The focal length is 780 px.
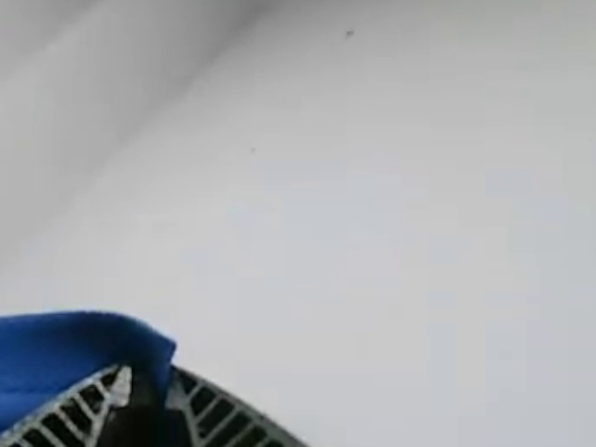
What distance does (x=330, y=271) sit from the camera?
512 millimetres

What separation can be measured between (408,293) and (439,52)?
0.977ft

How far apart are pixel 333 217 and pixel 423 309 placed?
0.148 m

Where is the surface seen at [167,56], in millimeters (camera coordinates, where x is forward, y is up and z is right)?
(1086, 233, -181)

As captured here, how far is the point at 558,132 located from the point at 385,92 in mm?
211

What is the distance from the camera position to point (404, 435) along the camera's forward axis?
0.369m

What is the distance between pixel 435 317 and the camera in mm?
421

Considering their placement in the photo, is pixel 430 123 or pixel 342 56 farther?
pixel 342 56

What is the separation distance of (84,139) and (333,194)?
1.785ft

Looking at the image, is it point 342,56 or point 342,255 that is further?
point 342,56

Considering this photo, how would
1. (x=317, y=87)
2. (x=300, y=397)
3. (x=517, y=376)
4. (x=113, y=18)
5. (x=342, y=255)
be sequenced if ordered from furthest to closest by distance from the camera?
(x=113, y=18)
(x=317, y=87)
(x=342, y=255)
(x=300, y=397)
(x=517, y=376)

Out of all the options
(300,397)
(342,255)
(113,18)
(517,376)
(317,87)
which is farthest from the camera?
(113,18)

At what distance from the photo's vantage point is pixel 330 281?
0.503 m

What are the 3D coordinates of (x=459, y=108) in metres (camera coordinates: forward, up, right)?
(0.586, 0.082, 0.115)

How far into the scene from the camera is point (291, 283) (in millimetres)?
527

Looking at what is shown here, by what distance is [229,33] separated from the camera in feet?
3.717

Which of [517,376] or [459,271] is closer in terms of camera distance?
[517,376]

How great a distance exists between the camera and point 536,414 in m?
0.341

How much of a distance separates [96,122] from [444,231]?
26.66 inches

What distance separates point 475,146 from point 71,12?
0.754 metres

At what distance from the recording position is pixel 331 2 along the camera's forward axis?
0.976 meters

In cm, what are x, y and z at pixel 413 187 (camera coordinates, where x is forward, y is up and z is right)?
(53.5, 2.3, 7.5)

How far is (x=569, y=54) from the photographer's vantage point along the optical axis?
0.557 meters
